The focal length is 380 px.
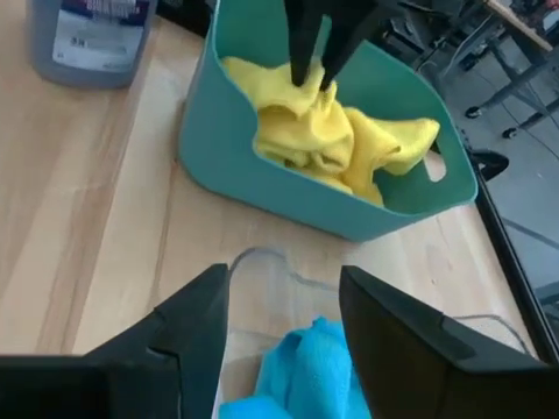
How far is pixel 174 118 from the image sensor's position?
362 mm

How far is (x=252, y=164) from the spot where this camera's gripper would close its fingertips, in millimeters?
192

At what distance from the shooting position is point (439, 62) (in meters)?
3.516

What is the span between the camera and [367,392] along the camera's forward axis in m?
0.086

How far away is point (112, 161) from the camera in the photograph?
0.299 m

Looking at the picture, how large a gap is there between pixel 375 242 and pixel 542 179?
3.630 meters

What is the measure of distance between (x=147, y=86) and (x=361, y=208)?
0.236 m

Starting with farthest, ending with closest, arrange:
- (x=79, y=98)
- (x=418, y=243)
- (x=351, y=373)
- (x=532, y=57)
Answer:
(x=532, y=57)
(x=418, y=243)
(x=79, y=98)
(x=351, y=373)

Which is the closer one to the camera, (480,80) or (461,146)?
(461,146)

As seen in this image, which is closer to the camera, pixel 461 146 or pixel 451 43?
pixel 461 146

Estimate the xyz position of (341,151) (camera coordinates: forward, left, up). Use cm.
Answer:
(32.7, -5.2, 4.9)

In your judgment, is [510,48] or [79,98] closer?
[79,98]

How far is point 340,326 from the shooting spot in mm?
247

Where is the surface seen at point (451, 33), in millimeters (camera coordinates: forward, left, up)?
(3510, -1529, 1582)

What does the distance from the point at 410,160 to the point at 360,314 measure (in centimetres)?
32.3

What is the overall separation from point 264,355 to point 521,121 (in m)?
4.279

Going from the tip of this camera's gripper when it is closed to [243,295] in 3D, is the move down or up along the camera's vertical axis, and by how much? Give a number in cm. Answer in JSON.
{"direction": "down", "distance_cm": 5.0}

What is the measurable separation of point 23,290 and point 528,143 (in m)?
4.325

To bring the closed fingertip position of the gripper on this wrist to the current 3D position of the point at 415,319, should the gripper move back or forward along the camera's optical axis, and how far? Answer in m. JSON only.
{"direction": "back", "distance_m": 0.037}

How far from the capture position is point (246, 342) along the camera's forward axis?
283 mm

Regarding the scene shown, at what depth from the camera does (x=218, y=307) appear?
82mm

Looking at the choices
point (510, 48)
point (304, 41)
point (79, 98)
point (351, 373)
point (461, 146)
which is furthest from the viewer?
point (510, 48)

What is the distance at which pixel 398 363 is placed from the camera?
7.3cm

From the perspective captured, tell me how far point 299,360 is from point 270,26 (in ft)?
1.012

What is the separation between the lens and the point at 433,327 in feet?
0.228

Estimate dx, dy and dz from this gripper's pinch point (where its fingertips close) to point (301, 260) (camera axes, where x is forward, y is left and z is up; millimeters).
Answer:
(249, -18, -28)

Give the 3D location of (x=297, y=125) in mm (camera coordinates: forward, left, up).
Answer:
(300, -13, 66)
